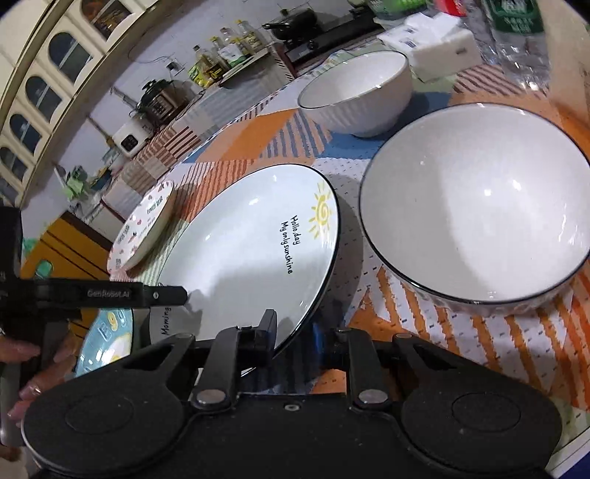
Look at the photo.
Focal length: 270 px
(1) Need depth of point [167, 379] from the camera. I need it in millimeters.
Solution: 62
(2) Estimate the camera's range to point [312, 125]. I need it in millimeters.
Solution: 299
(3) distance from camera to point [136, 170] (millimeters)?
Solution: 1277
(4) which one closer to camera, point [131, 57] or point [398, 313]?
Solution: point [398, 313]
(5) Compute the depth of point [217, 210] in camera coordinates. I need it in millimeters.
Solution: 245
(6) How far from the camera would you say point [221, 104] is (millimeters)?
Solution: 1090
(7) how far point [167, 379] from point [312, 125]
I need it in millimeters.
Solution: 309
